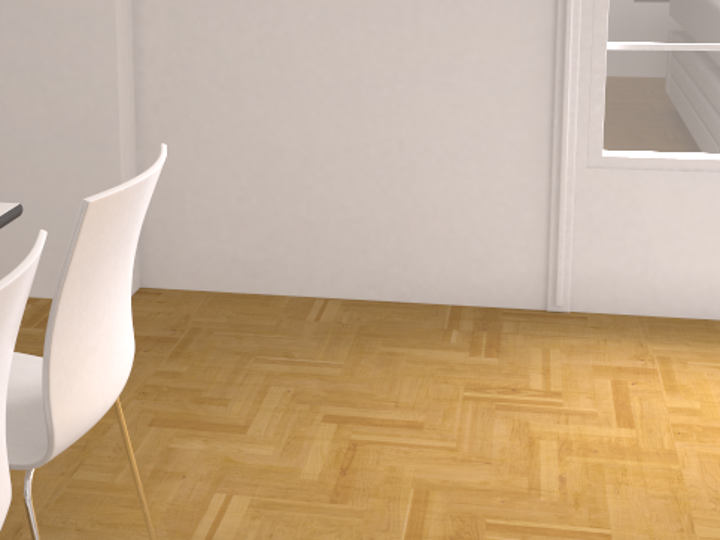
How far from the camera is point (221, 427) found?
3561 millimetres

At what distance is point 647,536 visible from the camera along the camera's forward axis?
3059mm

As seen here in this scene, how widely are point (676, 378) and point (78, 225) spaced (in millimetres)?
2336

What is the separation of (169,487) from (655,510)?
113cm

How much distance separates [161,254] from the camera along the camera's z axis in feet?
15.4

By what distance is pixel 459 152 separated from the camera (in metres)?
4.44

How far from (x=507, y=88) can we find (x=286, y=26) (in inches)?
29.8

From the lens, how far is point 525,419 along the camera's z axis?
366cm

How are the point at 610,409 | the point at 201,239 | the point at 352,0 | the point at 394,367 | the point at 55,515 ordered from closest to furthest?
the point at 55,515 → the point at 610,409 → the point at 394,367 → the point at 352,0 → the point at 201,239

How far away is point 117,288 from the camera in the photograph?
2430 mm

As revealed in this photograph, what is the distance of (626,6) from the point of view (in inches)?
169

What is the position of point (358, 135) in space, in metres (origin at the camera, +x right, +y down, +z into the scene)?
(-0.01, -0.46, 4.46)

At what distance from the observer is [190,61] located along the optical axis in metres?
4.47

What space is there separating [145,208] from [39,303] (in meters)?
2.24

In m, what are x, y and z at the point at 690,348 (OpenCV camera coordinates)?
(1.01, 0.23, 4.23)

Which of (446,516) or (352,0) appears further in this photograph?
(352,0)

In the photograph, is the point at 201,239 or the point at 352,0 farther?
the point at 201,239

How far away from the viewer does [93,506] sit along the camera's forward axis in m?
3.11

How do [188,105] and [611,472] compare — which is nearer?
[611,472]

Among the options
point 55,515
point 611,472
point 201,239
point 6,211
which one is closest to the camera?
point 6,211

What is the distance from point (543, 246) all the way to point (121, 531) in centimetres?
200

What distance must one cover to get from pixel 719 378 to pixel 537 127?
977 millimetres

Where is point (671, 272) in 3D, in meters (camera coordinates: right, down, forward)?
(1.01, 0.00, 4.47)
